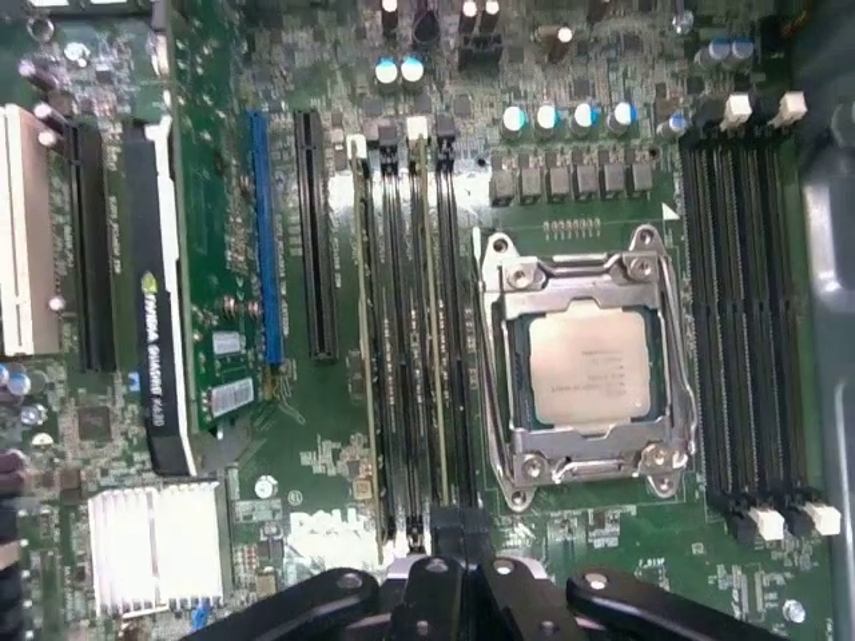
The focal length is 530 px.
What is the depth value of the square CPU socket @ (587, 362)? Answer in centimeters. 19.2 cm
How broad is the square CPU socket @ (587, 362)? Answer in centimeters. 4.3 cm
